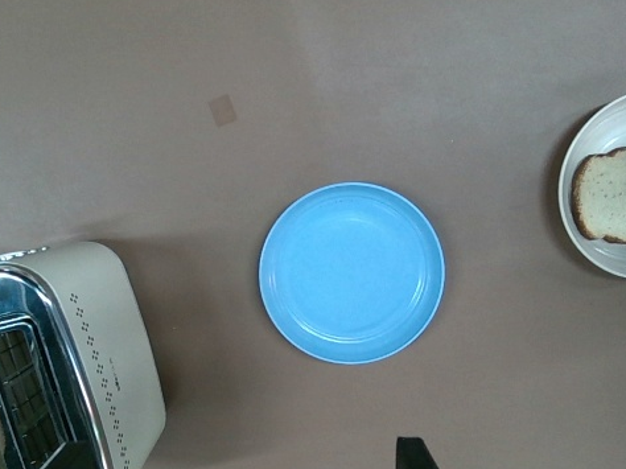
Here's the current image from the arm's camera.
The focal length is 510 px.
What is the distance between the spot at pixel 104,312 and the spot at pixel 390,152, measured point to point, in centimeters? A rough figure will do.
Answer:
Roughly 34 centimeters.
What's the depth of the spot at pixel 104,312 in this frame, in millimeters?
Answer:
Around 467 millimeters.
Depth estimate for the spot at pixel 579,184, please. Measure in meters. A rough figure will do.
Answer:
I'd estimate 0.55 meters.
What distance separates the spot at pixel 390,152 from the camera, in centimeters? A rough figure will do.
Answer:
Its depth is about 56 centimeters.
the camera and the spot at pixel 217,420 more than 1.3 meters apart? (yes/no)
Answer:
no
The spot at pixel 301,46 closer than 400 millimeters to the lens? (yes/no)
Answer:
no
